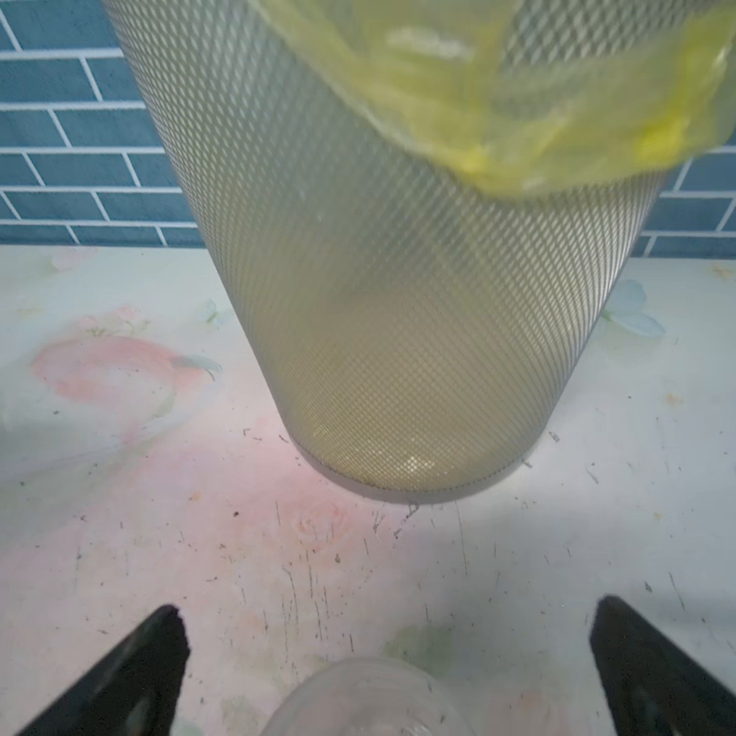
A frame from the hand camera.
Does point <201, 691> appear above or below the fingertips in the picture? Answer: below
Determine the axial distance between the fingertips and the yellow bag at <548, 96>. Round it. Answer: 5 cm
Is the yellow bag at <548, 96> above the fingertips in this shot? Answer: yes
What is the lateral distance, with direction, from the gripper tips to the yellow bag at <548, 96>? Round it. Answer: 4 cm to the right
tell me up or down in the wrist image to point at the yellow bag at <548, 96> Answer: up
